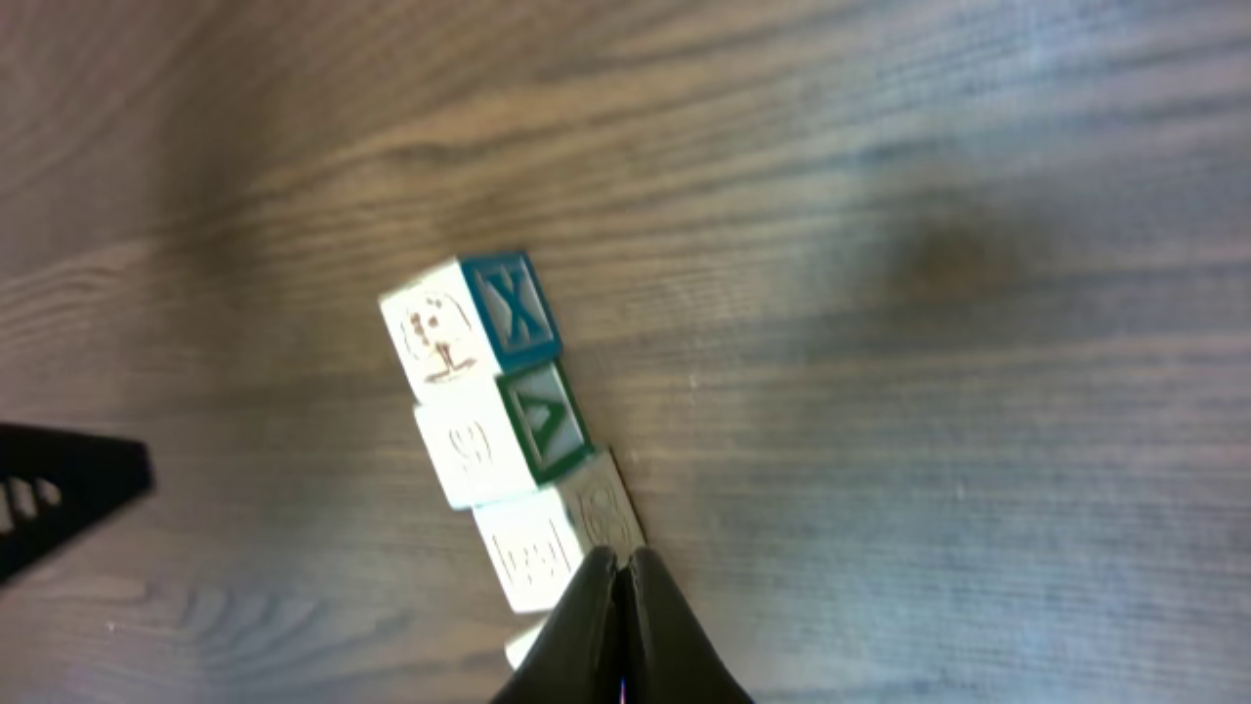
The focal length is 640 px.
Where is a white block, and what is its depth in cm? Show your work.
Pixel: (544, 527)
Opposite edges: (495, 566), (630, 504)
Size in pixels = √((630 - 495)² + (566 - 504)²) = 149 px
True size ≈ 4.0 cm
Depth = focal length × true size / size in pixels = 640 × 4.0 / 149 = 17.2 cm
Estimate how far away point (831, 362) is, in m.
0.15
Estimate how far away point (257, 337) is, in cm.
24.0
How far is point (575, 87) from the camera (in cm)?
16.3
